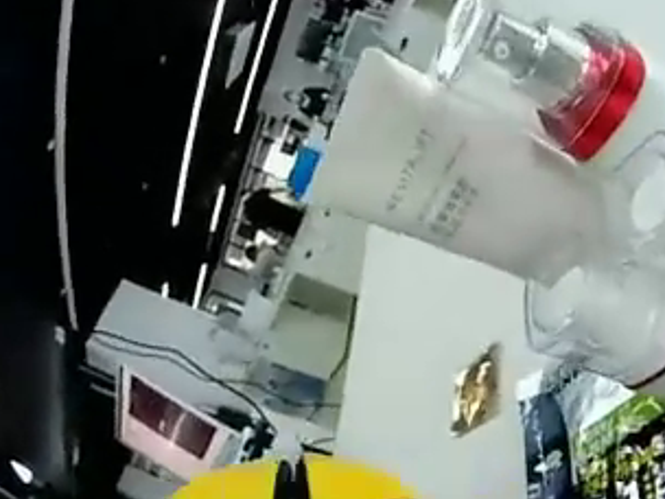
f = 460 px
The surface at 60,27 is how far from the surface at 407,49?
217.4 cm
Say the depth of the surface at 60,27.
236.3 cm
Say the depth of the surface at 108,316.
437.7 cm
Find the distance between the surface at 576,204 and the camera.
13.9 cm
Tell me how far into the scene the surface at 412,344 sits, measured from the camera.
55.1 cm
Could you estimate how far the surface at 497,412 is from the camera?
31.6 cm
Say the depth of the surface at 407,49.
209.2 cm
